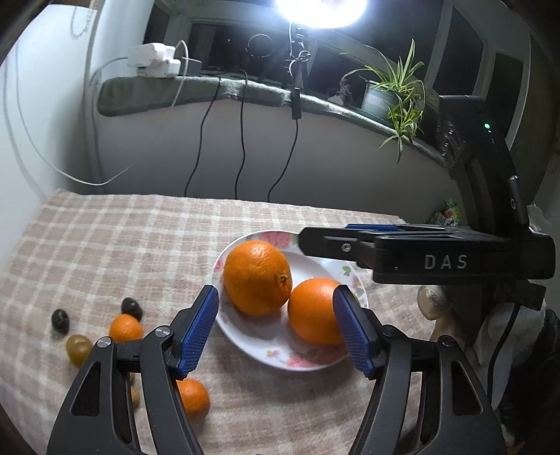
Operator: Need depth of the spot at (388, 149) from the camera. A rough figure will do.
Robot: 50 cm
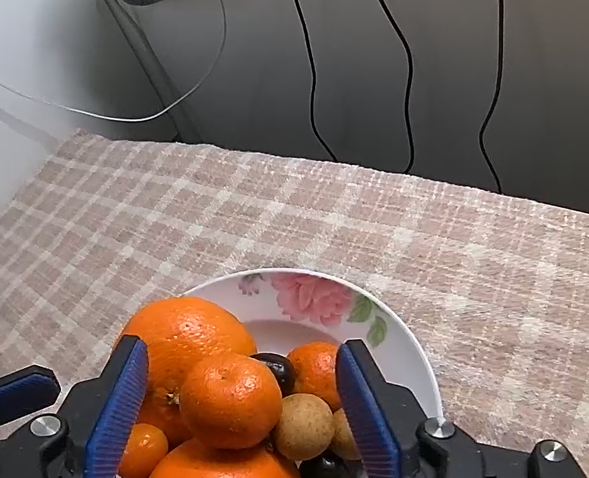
Operator: Need depth of the spot at (380, 110) from the camera. A rough figure will do.
Robot: 41 cm
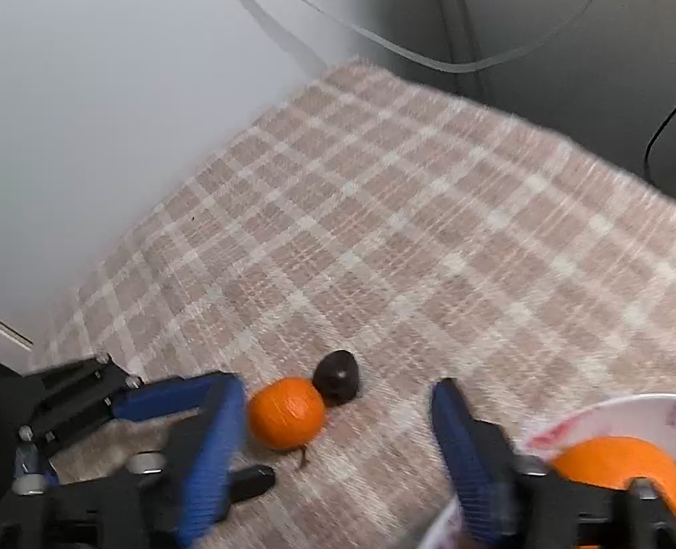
Operator: Need depth of the spot at (384, 500) from the camera. A rough figure will do.
Robot: 16 cm
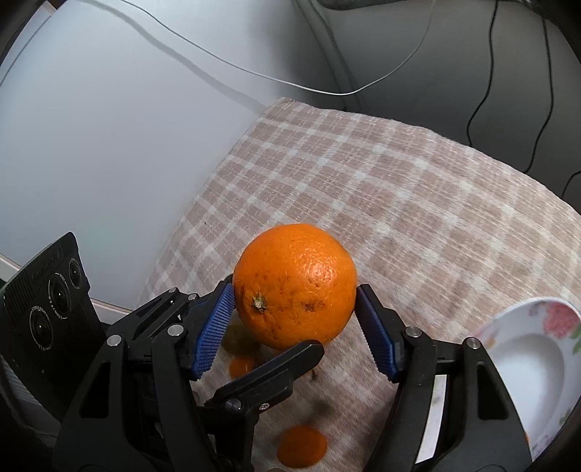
Operator: Need depth of the spot at (470, 154) from the camera. A rough figure will do.
Robot: 16 cm
